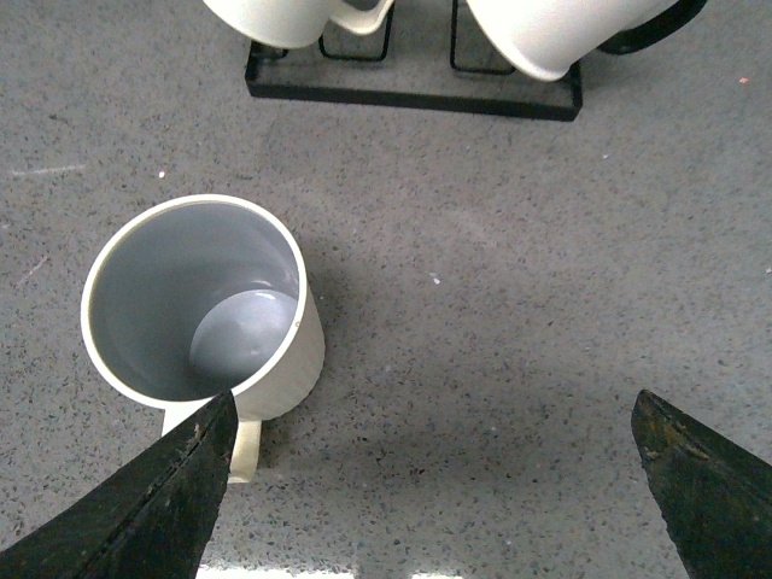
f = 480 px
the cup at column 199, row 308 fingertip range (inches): 8
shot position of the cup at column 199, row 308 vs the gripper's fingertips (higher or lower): higher
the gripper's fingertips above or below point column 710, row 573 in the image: above
